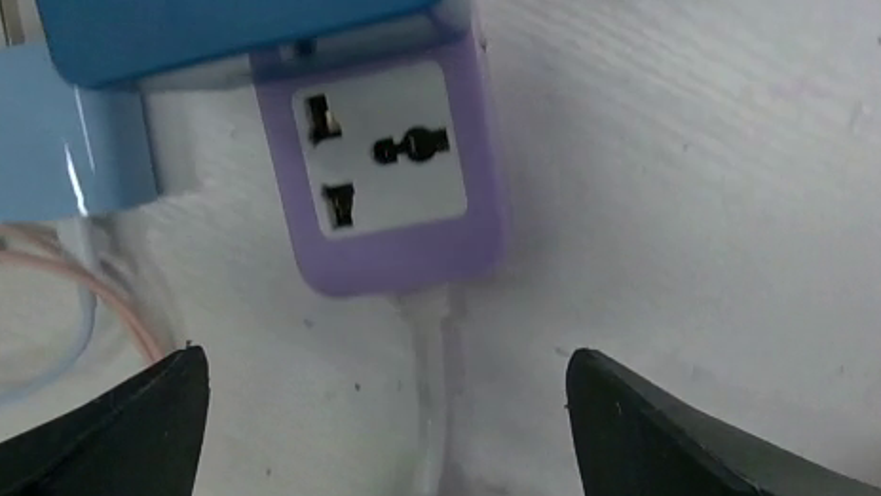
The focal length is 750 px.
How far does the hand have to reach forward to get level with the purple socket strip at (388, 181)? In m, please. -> 0.038 m along the approach axis.
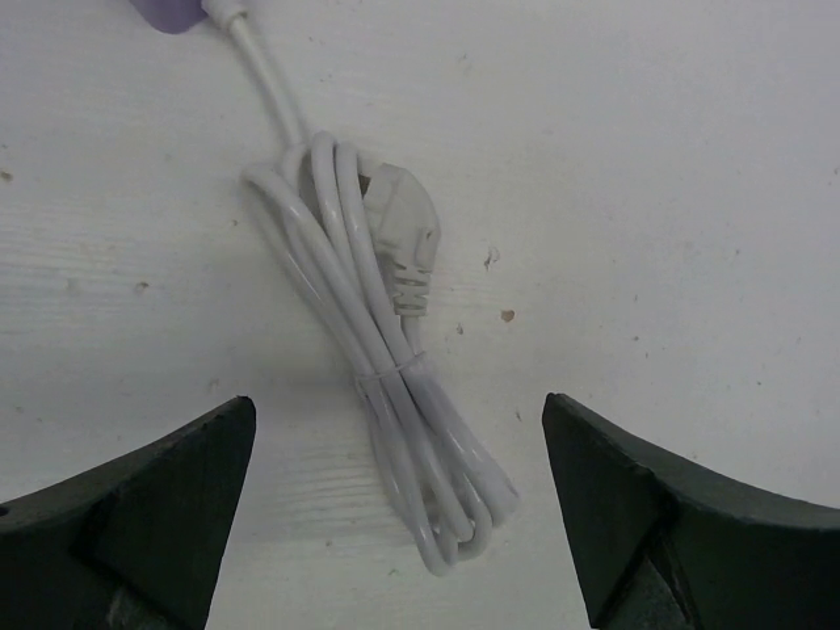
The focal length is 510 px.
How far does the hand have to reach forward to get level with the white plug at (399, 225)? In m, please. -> 0.073 m along the approach axis.
